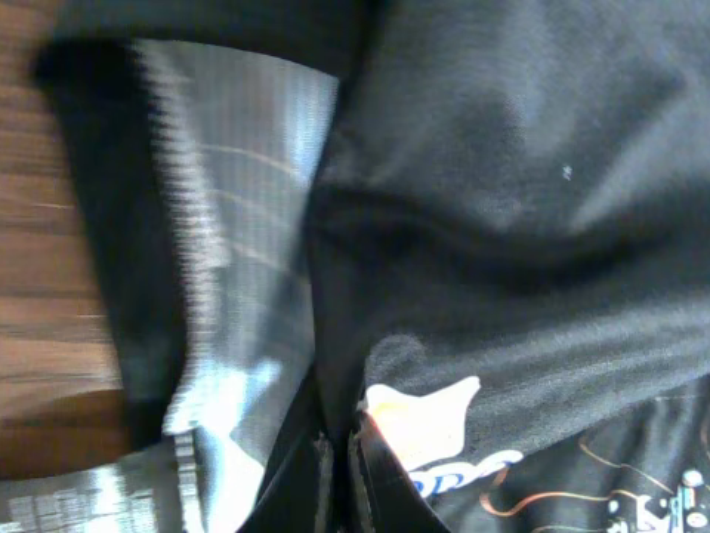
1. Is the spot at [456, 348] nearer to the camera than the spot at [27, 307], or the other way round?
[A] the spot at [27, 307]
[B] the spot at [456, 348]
A
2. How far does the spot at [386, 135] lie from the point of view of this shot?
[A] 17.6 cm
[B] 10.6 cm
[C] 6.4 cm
B
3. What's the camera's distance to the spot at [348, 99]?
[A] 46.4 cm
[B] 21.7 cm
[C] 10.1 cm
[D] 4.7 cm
C
